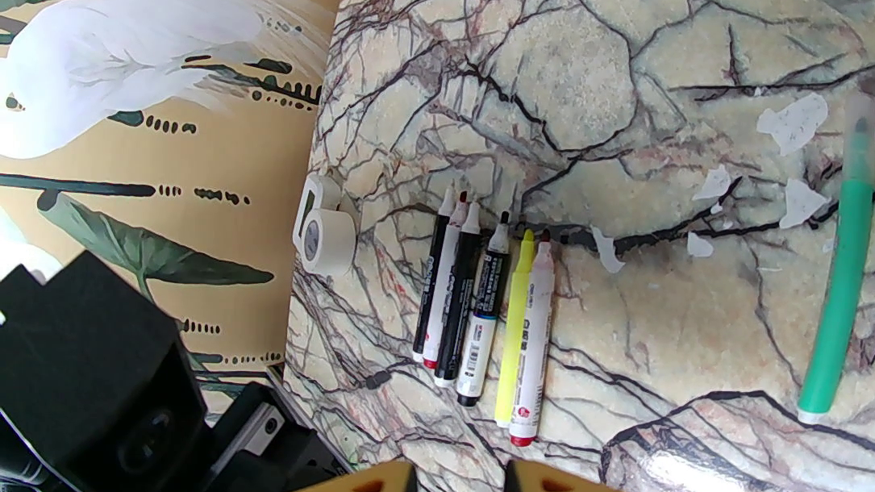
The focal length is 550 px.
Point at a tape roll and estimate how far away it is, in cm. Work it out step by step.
Location: (327, 231)
Edges: (325, 274), (331, 210)
Apparent size = √((331 - 325)² + (274 - 210)²) = 64 px
Physical size ≈ 6.5 cm
Depth = focal length × physical size / apparent size = 550 × 6.5 / 64 = 55.9 cm
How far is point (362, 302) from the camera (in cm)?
49.9
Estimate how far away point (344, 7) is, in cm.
67.4
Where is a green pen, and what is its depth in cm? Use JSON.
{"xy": [861, 110], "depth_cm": 16.8}
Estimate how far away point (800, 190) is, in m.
0.198
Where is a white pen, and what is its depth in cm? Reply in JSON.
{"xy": [543, 271], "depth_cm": 30.2}
